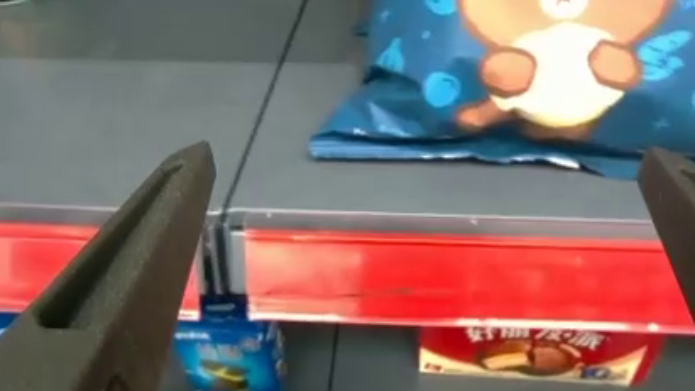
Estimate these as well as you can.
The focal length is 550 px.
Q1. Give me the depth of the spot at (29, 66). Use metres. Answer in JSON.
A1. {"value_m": 0.337}

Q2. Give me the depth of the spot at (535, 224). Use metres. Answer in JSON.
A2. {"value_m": 0.217}

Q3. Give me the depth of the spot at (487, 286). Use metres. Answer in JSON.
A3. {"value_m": 0.224}

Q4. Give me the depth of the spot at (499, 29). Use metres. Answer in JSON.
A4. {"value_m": 0.208}

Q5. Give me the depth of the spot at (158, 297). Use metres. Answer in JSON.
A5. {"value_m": 0.096}

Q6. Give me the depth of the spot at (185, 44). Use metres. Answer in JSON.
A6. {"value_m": 0.350}

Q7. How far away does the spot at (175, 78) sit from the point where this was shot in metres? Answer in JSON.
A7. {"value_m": 0.320}

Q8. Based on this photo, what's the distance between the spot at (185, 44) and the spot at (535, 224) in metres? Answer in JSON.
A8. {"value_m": 0.242}

